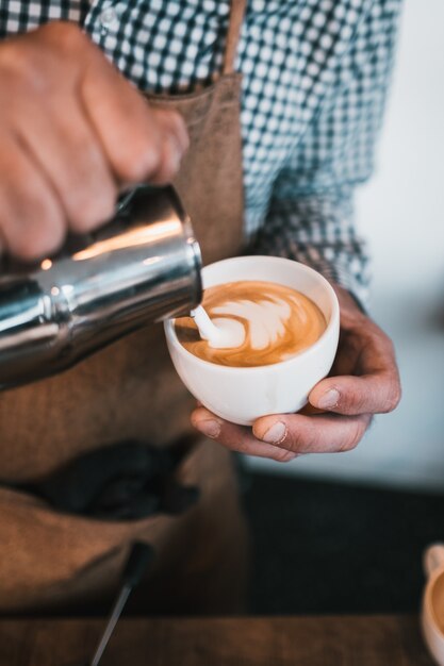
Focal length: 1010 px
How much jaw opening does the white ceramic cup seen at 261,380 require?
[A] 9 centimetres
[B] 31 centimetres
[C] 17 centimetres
A

